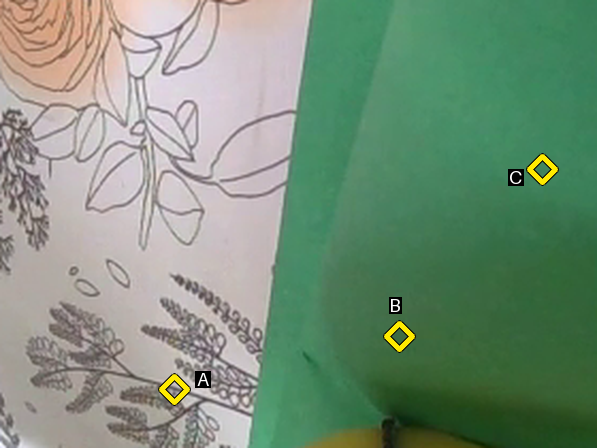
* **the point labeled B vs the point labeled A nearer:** The point labeled B
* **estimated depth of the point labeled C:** 6.7 cm
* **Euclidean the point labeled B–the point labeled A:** 5.2 cm
